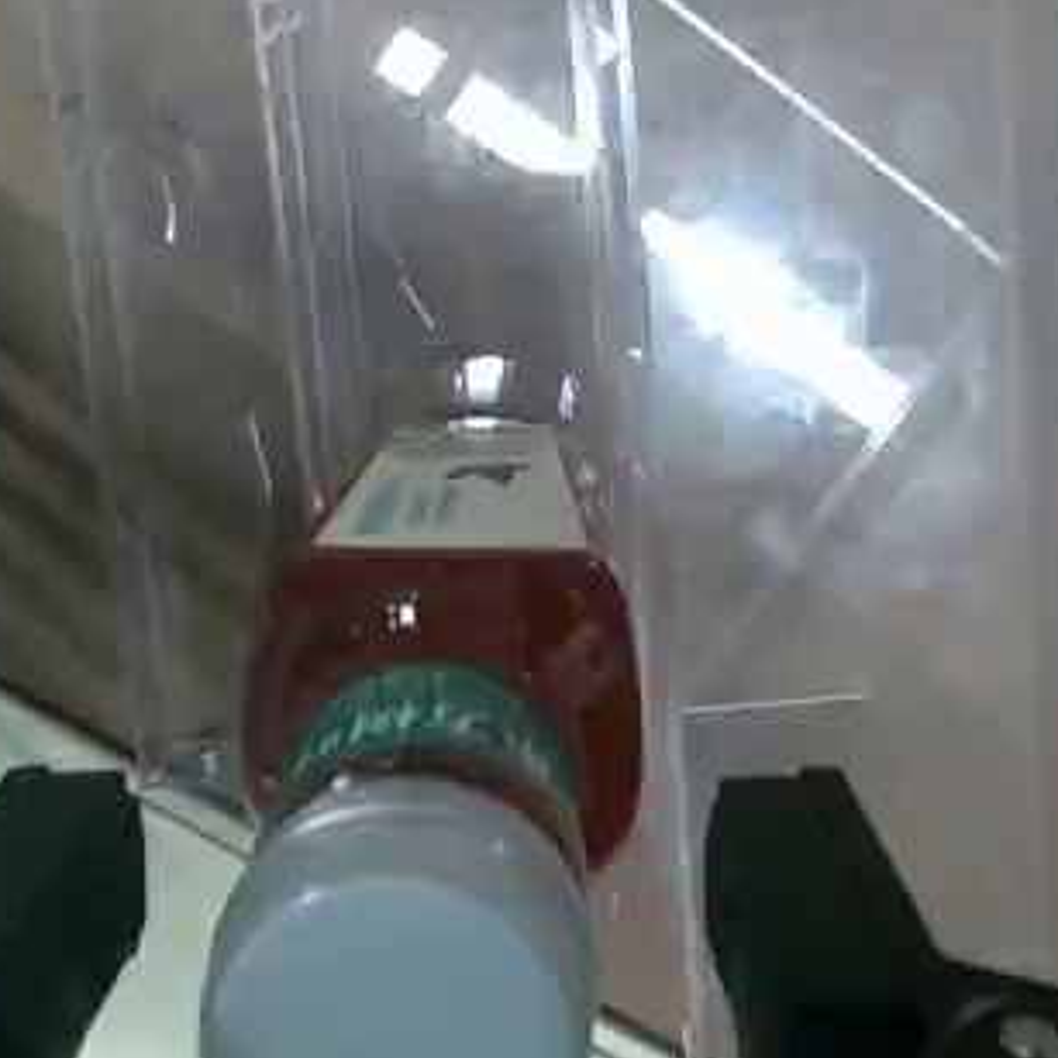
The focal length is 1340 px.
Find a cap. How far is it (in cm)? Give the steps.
Location: (401, 987)
Opposite edges: (208, 987), (594, 987)
Size in pixels = 594 - 208 = 386 px
True size: about 3.8 cm
Distance = focal length * true size / size in pixels = 1340 * 3.8 / 386 = 13.2 cm
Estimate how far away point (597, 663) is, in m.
0.199
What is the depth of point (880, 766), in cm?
41.7
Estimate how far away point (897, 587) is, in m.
0.409
